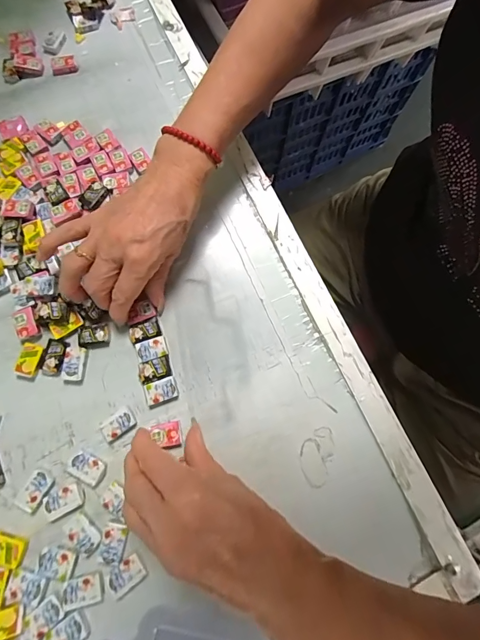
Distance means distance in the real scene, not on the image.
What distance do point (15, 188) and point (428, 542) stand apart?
462 millimetres

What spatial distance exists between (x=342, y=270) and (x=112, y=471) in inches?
12.25

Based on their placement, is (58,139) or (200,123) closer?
(200,123)

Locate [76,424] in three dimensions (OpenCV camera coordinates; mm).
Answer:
(-132, 80, 323)

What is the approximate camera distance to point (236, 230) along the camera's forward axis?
0.344m

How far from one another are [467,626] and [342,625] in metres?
0.062

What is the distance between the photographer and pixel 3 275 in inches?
12.92

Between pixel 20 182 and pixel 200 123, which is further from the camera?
pixel 20 182

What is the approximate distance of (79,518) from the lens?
308 millimetres

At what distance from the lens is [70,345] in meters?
0.328

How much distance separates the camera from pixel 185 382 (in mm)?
330

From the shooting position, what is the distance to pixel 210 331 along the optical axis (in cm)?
33.4

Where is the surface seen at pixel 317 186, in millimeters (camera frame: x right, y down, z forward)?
(241, -417, 1083)

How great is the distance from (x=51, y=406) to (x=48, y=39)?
0.394 meters

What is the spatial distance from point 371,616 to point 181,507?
0.361ft

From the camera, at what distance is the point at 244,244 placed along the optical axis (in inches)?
13.47

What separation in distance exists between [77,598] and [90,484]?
0.225 ft

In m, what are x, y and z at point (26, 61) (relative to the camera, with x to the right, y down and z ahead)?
(-0.234, -0.282, 0.359)

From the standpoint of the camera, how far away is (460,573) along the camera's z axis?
31.5 centimetres

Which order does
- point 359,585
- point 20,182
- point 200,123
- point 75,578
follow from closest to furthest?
point 359,585 → point 200,123 → point 75,578 → point 20,182

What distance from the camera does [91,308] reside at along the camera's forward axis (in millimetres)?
323

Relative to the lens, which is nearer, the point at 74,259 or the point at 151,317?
the point at 74,259

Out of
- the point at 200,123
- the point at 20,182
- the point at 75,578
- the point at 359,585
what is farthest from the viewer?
the point at 20,182
